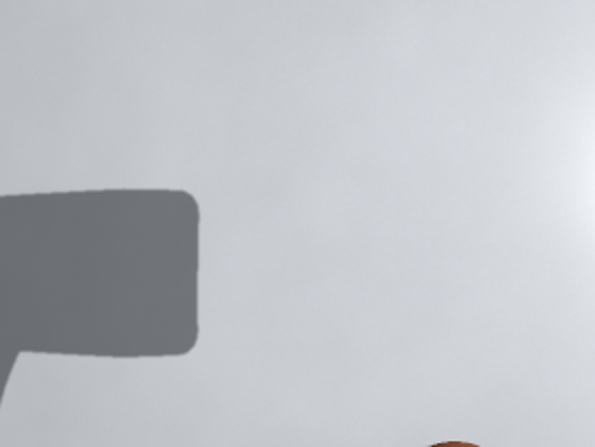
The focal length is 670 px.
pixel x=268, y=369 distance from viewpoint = 6.8 inches
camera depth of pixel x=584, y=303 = 6.0 inches
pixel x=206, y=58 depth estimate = 6.9 inches
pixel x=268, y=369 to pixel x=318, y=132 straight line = 2.4 inches
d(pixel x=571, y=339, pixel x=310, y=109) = 3.4 inches
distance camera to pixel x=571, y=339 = 6.0 inches
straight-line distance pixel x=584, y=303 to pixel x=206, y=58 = 4.5 inches
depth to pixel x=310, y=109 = 6.6 inches
